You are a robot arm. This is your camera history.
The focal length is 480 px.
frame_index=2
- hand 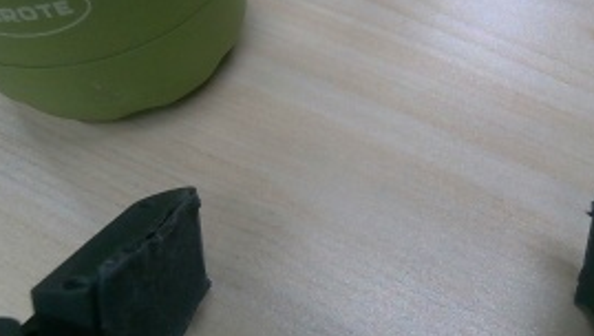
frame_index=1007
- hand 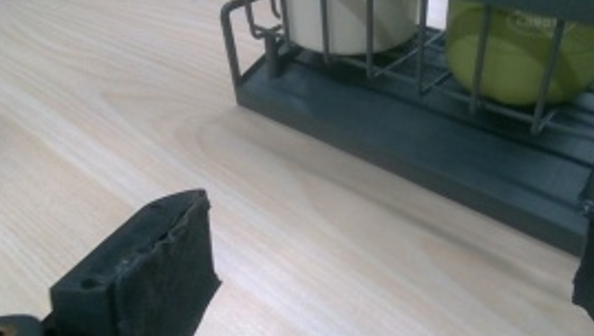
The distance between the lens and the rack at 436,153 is 22.6 centimetres.
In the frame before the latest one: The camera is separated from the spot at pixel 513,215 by 10.4 centimetres.
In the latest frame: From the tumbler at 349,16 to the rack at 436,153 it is 7.8 centimetres.
